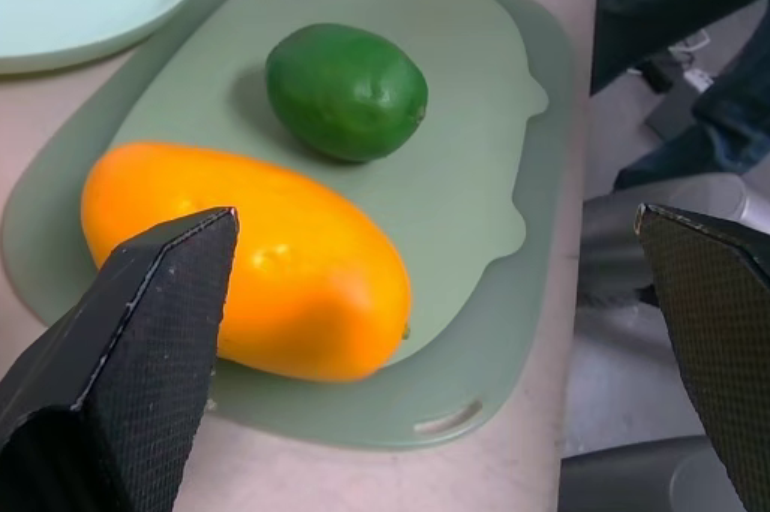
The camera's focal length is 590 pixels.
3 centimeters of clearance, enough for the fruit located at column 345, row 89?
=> No
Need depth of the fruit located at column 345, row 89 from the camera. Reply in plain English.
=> I'd say 19.2 centimeters.
